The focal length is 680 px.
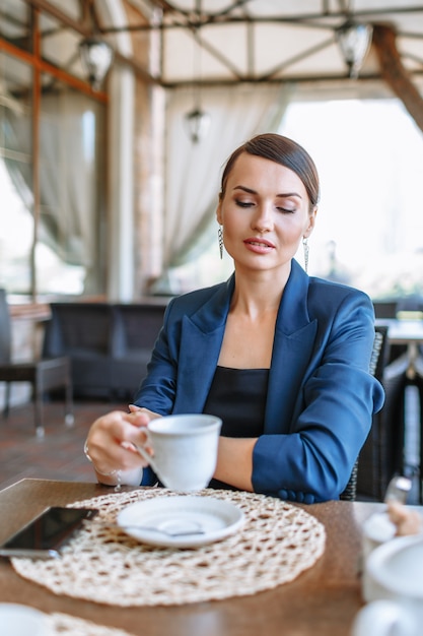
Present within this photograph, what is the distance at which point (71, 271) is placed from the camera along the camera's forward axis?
702 centimetres

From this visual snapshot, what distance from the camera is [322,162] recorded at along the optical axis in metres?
8.49

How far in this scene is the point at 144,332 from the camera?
5.81 metres

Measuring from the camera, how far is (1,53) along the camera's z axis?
5.65 meters

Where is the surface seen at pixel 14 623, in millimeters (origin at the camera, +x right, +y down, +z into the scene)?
(-192, 298, 669)

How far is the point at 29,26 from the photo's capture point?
6.12 metres

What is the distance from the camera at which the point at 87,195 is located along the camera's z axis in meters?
7.48

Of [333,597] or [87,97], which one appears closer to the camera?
[333,597]

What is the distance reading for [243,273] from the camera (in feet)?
5.05

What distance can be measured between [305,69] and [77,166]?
10.3 ft

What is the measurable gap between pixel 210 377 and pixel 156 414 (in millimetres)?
154

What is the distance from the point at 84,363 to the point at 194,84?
4432mm

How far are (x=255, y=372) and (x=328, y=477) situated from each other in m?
0.36

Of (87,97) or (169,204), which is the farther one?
(169,204)

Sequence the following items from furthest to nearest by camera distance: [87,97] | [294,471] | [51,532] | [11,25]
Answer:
[87,97] → [11,25] → [294,471] → [51,532]

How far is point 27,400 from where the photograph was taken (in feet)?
19.4

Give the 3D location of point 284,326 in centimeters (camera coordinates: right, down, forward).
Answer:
(16, 2, 146)

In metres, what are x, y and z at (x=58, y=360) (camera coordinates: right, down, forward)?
(-1.11, 0.31, 4.98)

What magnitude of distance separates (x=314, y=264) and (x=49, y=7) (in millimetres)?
4406

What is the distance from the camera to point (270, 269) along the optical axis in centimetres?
149

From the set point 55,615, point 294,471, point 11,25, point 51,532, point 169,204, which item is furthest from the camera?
point 169,204

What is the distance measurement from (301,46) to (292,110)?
780 millimetres

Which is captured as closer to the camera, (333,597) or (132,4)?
(333,597)
